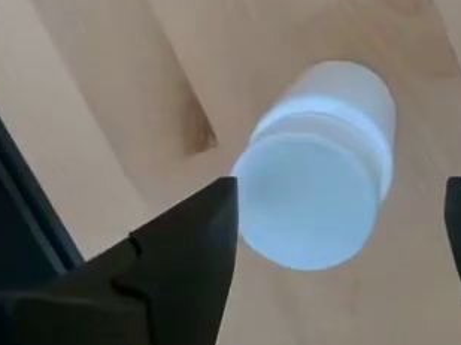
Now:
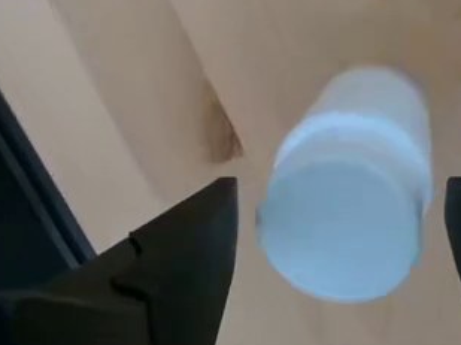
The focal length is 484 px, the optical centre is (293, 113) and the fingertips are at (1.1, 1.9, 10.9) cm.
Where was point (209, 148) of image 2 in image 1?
[184, 140]
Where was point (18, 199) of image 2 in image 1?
[0, 195]
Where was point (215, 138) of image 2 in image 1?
[190, 130]
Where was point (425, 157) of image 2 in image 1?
[389, 143]
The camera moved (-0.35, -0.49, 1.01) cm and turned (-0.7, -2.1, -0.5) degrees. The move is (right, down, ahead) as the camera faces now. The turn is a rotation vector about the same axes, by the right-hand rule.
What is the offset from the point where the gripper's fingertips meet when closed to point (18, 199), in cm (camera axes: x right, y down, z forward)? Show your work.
Match in image 1: (0, 195)
Lens distortion: small
With the camera's turn undone = (0, 195) rotated by (0.7, 2.1, 0.5) degrees = (24, 185)
Shift in y = 185 − 199 = -14 px
Pixels from centre = 185 − 113 = 72 px
Depth = (focal length × move down − pixels from centre × move ahead) / shift = (484 × (-0.49) − 72 × 1.01) / (-14) = (-237.16 − 72.72) / (-14) = -309.88 / (-14) = 22.1 cm
Right of the camera ≈ -12.7 cm
Down from the camera ≈ 4.0 cm
From the fingertips = (right, down, depth) − fingertips = (-12.7, 4.0, 22.1) − (1.1, 1.9, 10.9) = (-13.8, 2.1, 11.2) cm
Between the fingers? no
